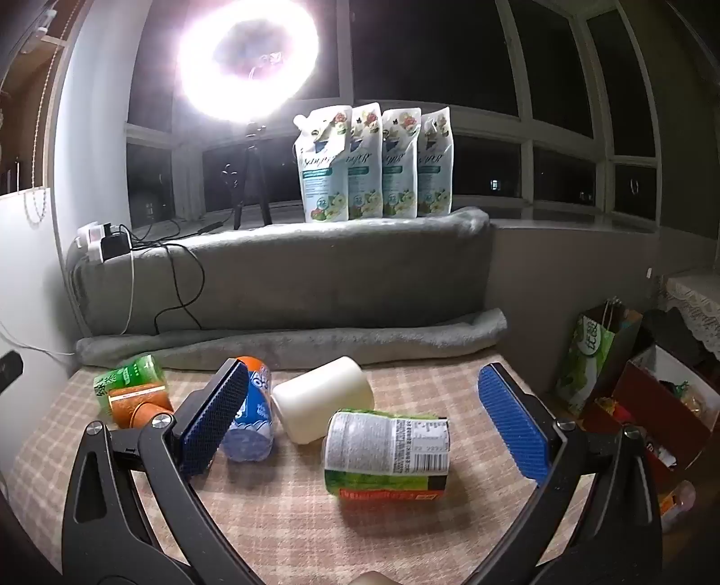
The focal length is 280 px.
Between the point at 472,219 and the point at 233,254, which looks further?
the point at 472,219

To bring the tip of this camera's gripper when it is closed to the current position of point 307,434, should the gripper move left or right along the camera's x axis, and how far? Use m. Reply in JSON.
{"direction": "left", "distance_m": 0.055}

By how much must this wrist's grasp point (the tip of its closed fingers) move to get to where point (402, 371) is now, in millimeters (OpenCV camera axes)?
(59, 88, 256)

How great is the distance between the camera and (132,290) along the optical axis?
1.222 feet

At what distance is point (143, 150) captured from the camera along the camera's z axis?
0.684 m

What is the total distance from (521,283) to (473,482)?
1.198ft

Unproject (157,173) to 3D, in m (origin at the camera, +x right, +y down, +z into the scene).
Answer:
(-0.819, -0.450, 0.826)

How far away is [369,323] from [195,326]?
0.974ft

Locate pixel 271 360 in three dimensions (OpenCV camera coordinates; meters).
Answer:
(-0.134, 0.113, 0.390)

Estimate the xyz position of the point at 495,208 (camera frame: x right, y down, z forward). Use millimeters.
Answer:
(642, -365, 1186)

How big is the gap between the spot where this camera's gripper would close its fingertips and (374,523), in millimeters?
174

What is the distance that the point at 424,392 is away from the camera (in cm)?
33.8

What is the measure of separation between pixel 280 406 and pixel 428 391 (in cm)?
19.3

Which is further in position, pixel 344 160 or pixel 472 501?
pixel 344 160

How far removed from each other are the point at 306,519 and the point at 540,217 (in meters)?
1.543

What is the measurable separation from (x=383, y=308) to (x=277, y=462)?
273mm

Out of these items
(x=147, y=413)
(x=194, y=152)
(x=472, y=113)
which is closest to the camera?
(x=147, y=413)

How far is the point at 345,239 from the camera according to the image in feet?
1.291

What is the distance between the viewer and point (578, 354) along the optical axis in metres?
0.486

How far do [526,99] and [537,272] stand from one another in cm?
119.3

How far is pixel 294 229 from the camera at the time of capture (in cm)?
39.8

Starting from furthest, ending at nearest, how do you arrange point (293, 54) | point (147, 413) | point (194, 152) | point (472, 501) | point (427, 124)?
1. point (194, 152)
2. point (427, 124)
3. point (293, 54)
4. point (147, 413)
5. point (472, 501)

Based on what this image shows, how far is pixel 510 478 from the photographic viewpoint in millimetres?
193

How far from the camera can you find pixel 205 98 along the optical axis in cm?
37.1

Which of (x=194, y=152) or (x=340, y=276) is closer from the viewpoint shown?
(x=340, y=276)

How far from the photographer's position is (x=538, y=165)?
1138mm

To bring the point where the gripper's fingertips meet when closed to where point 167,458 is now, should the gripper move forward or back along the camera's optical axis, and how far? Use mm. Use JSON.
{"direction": "back", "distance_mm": 83}
